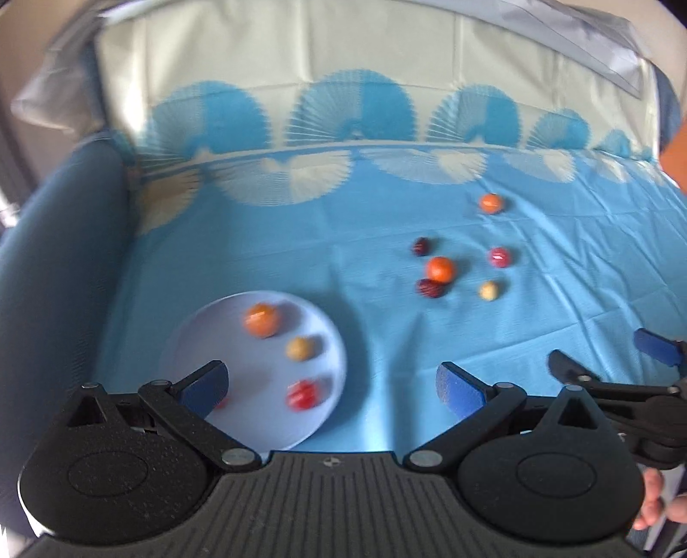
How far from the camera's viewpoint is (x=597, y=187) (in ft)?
1.756

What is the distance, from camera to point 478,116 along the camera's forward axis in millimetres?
572

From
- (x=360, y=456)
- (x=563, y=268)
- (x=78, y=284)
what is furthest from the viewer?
(x=563, y=268)

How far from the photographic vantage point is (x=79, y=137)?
0.459 m

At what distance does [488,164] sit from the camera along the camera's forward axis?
1.861 feet

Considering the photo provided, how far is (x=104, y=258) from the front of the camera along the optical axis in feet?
1.253

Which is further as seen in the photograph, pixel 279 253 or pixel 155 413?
pixel 279 253

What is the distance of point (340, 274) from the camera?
40.7 centimetres

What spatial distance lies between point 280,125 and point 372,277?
0.344 meters

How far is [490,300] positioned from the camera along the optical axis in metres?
0.367

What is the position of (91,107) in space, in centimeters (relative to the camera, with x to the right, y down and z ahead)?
(-48.7, -36.1, 42.4)

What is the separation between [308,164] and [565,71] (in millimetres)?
702

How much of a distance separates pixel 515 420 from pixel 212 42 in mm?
622

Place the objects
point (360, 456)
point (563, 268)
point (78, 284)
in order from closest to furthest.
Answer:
point (360, 456), point (78, 284), point (563, 268)

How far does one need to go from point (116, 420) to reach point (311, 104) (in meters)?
0.583

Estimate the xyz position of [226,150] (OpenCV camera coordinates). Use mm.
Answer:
(-201, -254, 532)

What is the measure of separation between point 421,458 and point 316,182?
20.63 inches

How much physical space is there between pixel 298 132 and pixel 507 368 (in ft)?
1.692

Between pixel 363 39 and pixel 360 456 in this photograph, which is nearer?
pixel 360 456

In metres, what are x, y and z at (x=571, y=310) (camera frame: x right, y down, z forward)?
(0.321, 0.033, 0.345)

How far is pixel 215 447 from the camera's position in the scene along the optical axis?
0.207 ft

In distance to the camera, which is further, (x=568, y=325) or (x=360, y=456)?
(x=568, y=325)

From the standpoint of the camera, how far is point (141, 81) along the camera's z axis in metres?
0.405
